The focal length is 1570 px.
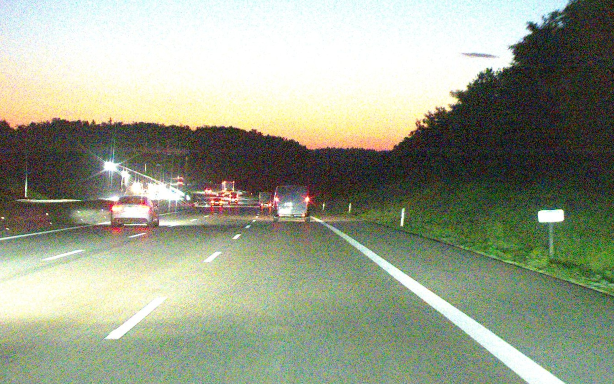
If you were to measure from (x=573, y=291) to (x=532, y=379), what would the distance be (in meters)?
12.4

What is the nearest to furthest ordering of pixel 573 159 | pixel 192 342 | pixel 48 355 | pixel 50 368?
pixel 50 368, pixel 48 355, pixel 192 342, pixel 573 159

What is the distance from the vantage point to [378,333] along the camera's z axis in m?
17.1

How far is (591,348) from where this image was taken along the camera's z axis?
15.8 m

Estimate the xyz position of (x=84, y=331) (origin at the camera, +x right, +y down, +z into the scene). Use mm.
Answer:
(-2399, 1493, 16838)

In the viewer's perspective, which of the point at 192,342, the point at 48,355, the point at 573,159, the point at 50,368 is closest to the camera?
the point at 50,368

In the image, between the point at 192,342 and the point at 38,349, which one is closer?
the point at 38,349

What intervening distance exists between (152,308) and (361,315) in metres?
2.74

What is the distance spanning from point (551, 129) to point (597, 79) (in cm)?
2314

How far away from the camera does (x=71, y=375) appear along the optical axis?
42.3ft

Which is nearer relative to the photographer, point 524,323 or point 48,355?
point 48,355

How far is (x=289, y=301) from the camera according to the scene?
21.8 meters

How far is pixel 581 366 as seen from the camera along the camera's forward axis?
14.1 meters

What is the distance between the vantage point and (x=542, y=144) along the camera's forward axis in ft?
234

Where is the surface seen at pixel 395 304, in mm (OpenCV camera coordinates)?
(1227, 1544, 21563)

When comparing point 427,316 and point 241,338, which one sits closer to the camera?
point 241,338

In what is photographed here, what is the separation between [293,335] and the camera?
16.7m

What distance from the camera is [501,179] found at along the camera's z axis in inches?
2898

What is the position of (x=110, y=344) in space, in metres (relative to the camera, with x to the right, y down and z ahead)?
(-1.94, 1.49, 15.51)

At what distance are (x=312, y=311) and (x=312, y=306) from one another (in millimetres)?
978

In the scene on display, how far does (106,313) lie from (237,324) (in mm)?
2114

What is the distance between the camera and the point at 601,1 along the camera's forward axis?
45851 millimetres

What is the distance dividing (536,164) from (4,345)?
60.7 meters
